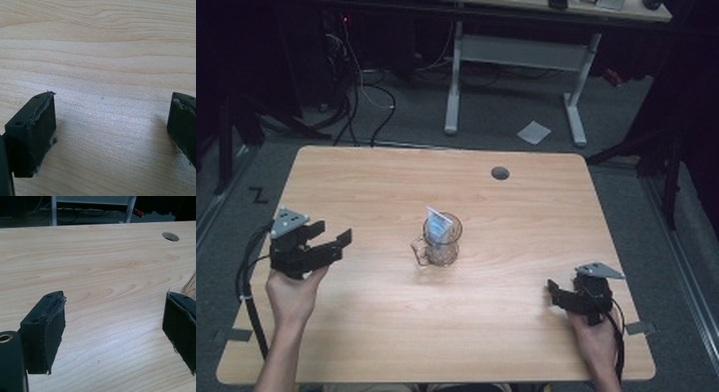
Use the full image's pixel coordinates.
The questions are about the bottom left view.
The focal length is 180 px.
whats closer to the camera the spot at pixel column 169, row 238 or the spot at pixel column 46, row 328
spot at pixel column 46, row 328
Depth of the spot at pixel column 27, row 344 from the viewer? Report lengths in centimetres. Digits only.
7.0
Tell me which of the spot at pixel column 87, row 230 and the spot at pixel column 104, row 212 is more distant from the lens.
spot at pixel column 104, row 212
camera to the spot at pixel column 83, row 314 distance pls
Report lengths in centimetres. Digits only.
27.0
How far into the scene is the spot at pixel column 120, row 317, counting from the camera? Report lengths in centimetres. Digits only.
27.7
